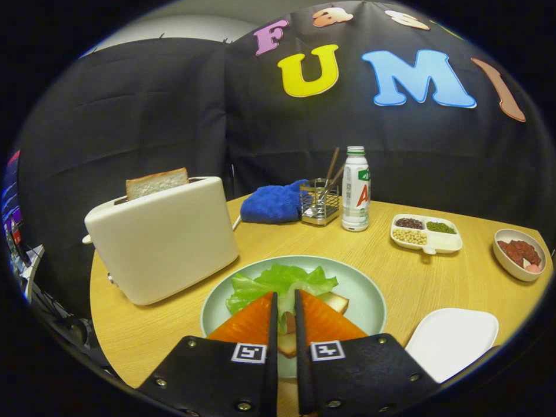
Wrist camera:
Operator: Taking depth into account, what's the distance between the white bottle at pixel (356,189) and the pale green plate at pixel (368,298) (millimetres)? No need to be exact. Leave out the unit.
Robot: 256
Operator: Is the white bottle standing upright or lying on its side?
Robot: The white bottle is standing upright.
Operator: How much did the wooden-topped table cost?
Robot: I can't tell the table's price from this photo.
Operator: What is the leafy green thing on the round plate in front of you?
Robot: Lettuce
